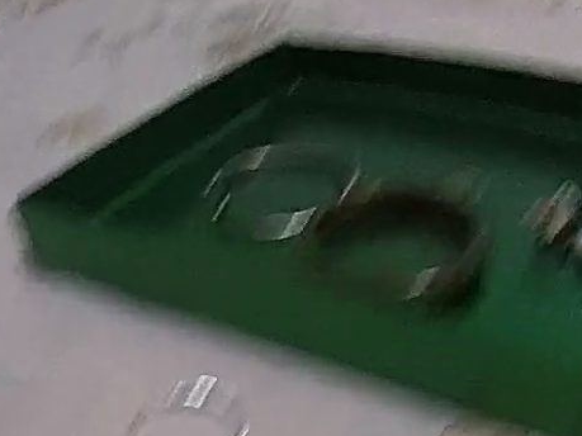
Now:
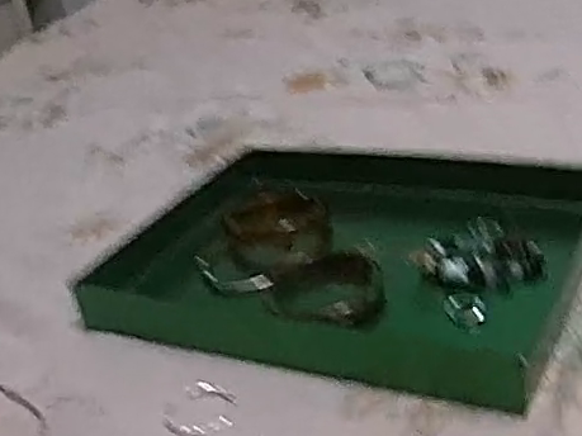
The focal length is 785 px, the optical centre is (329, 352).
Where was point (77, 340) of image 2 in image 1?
[21, 288]
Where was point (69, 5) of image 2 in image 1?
out of view
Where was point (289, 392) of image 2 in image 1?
[335, 417]
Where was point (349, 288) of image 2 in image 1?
[428, 248]
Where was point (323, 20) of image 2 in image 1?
out of view
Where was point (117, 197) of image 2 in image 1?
[109, 92]
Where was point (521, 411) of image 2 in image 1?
out of view
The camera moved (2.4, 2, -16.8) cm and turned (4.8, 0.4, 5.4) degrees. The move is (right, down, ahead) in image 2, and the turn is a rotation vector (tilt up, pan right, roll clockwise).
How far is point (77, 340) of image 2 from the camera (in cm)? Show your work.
Match in image 1: (21, 288)
Lens distortion: too large to triangulate
Depth by eye ≈ 49.5 cm
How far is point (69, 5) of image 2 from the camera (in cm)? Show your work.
Match in image 1: out of view, so can't triangulate
Depth by eye ≈ 216.3 cm
